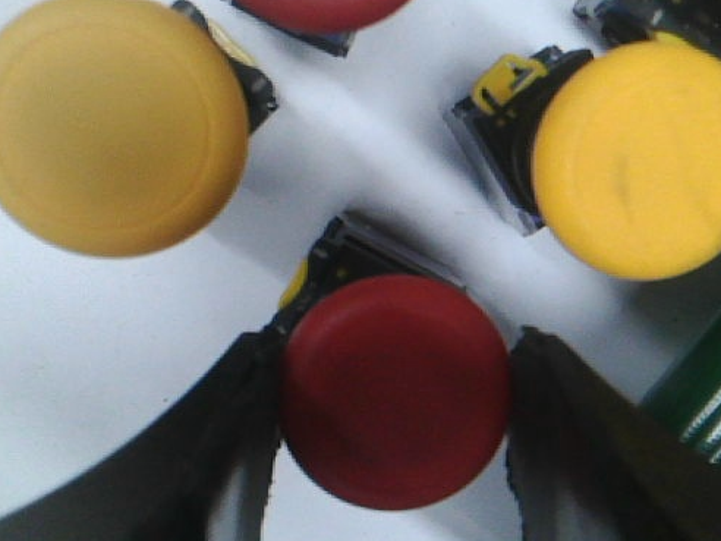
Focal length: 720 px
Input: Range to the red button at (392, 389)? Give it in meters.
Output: 0.120
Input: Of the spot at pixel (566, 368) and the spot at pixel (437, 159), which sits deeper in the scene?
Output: spot at pixel (437, 159)
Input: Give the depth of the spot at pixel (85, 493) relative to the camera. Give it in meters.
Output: 0.076
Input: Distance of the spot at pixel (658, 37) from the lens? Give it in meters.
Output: 0.142
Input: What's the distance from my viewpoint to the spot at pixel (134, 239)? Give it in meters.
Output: 0.107
